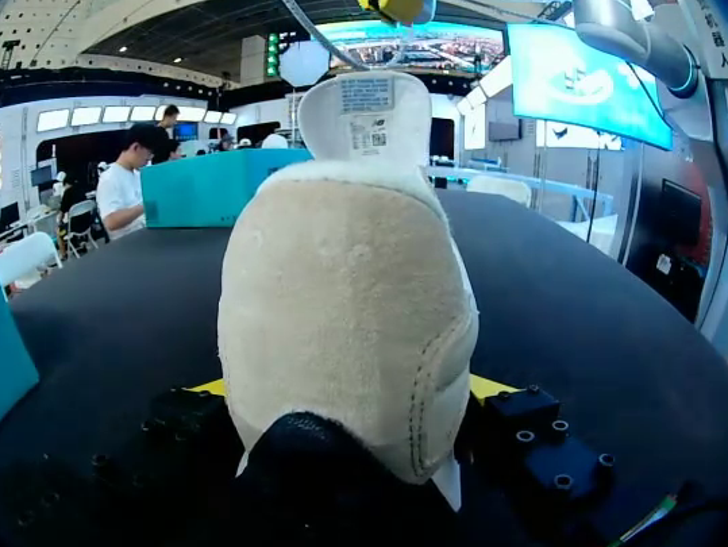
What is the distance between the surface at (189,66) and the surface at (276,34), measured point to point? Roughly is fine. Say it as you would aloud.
Two thousand five hundred eighty-eight millimetres
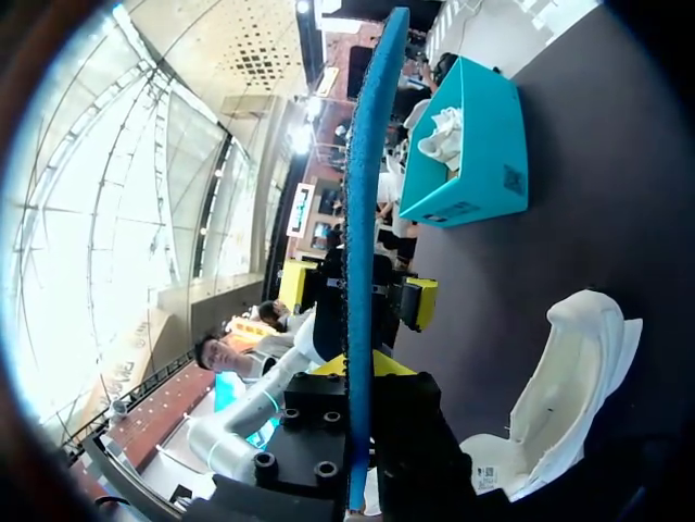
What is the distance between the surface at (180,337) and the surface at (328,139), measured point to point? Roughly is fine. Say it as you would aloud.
Six thousand eight hundred fourteen millimetres
